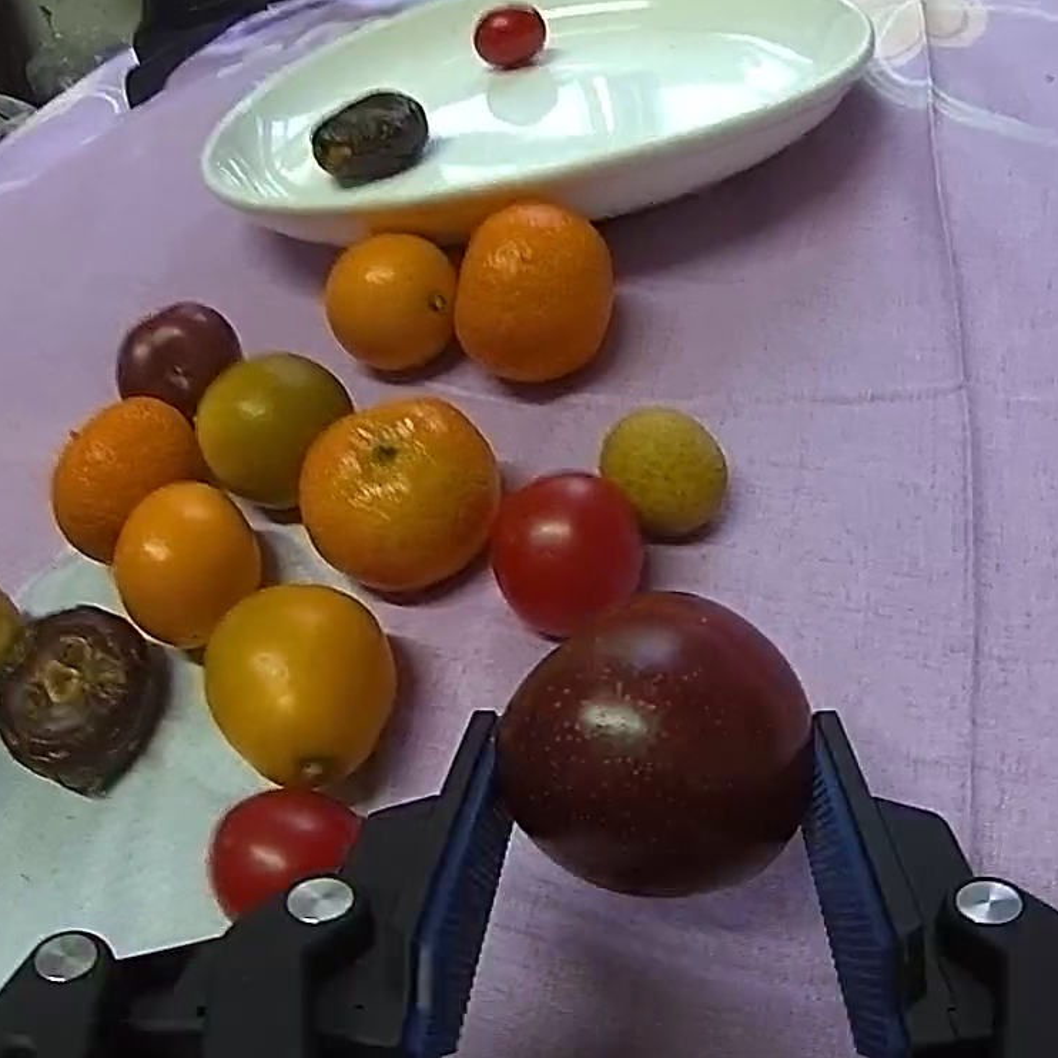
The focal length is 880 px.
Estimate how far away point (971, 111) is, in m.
0.276
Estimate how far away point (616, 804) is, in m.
0.097
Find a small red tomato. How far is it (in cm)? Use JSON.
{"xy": [569, 549], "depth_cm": 16.2}
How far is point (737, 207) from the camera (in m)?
0.266
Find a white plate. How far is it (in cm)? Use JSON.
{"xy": [680, 73], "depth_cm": 32.7}
